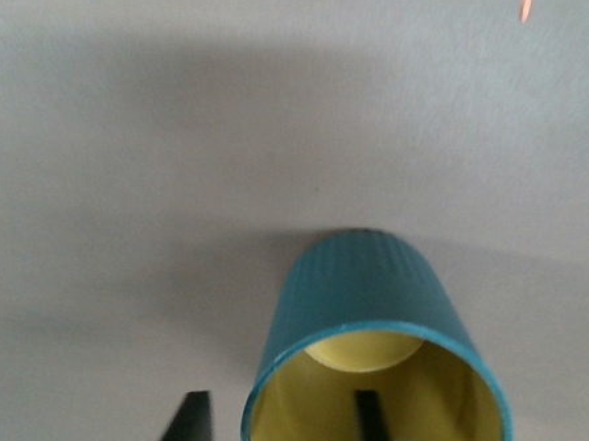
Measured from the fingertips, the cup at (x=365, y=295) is 4.8 cm away.
